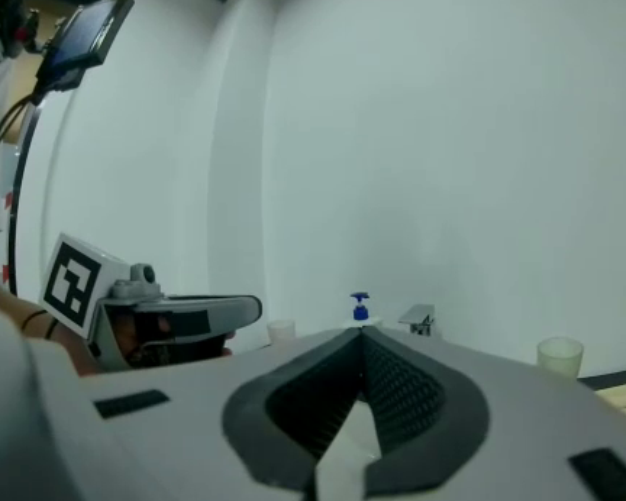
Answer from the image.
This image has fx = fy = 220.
Q1. How far does the surface at [407, 58] lie from the point of view of this shot?
A1. 0.404m

Q2. How far from the camera would you say the surface at [213, 285] is?
A2. 0.656m

Q3. Can you tell how far the surface at [394, 287] is from the camera?
A3. 0.479m

Q4. Would you say the surface at [323, 20] lies more than 0.4m from where the camera is?
A4. Yes

